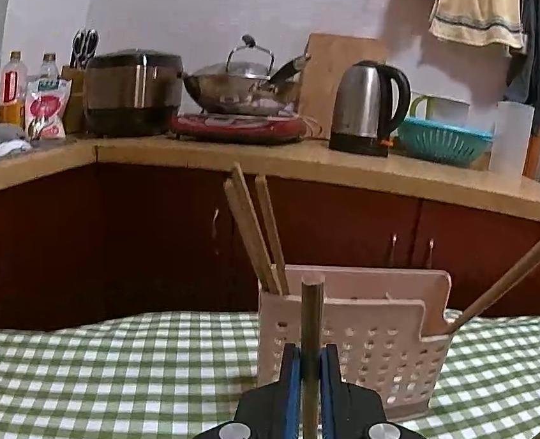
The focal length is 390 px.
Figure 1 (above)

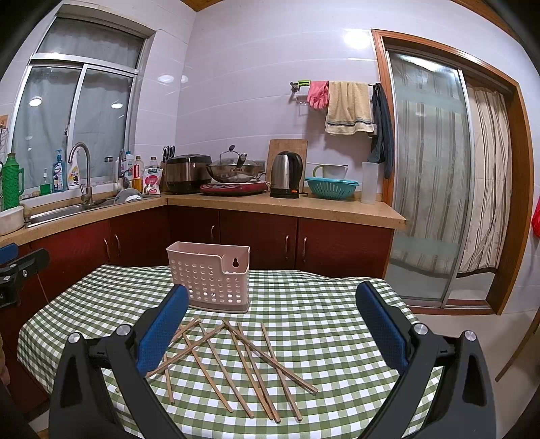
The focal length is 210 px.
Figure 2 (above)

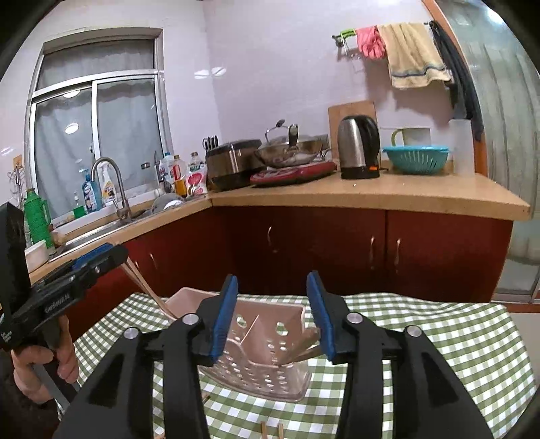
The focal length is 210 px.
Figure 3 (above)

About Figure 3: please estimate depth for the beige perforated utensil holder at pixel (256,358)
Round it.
I'd say 21 cm.

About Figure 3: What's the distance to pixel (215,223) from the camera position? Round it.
94 cm or so.

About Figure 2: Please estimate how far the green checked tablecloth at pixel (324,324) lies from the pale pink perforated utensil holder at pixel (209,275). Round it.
Just about 27 cm.

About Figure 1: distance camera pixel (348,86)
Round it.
About 90 cm.

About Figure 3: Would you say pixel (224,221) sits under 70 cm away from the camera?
no

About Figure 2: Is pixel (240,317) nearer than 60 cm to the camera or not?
yes

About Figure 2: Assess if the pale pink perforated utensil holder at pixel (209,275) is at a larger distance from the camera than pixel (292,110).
no

